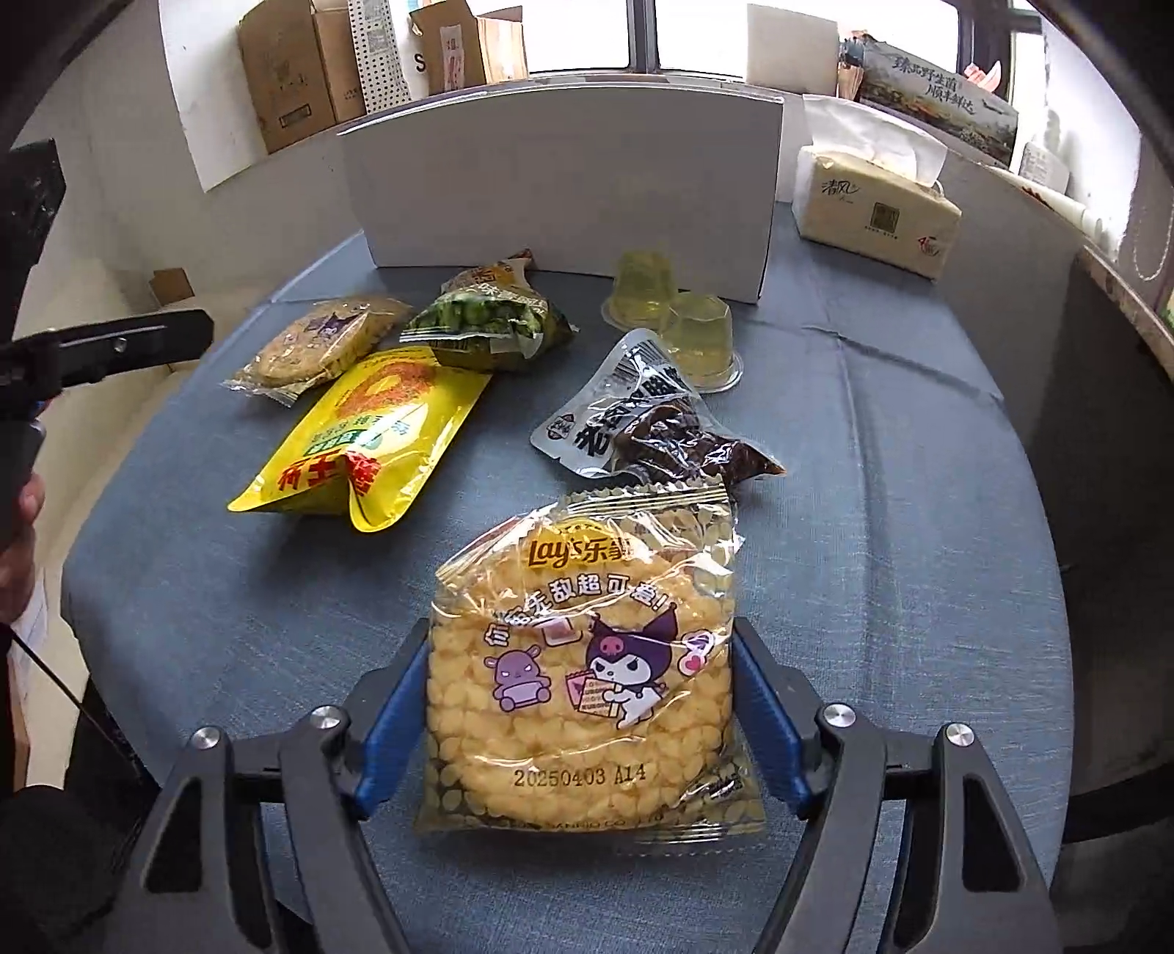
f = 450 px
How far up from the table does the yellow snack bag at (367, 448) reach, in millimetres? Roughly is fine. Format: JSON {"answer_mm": 27}
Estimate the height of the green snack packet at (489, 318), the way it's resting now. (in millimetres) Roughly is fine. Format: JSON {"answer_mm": 39}
